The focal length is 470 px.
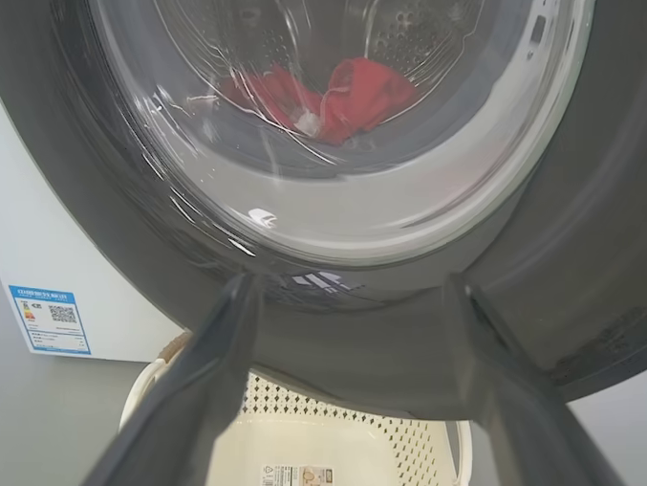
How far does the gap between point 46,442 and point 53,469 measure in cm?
3.5

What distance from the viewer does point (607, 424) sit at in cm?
63.9

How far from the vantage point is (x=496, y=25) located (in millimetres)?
346

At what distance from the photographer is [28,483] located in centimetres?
50.8

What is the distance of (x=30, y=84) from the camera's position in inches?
12.43

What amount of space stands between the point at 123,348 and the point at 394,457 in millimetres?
350

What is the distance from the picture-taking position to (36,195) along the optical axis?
0.43m

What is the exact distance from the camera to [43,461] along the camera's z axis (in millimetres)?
526

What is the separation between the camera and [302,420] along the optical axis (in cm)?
58.6

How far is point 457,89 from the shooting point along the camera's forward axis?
0.39 meters

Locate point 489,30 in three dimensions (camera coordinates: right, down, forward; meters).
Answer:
(0.131, -0.169, 0.352)

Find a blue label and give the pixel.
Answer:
(49, 318)

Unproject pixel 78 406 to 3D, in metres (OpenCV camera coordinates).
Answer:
(-0.293, 0.195, 0.579)
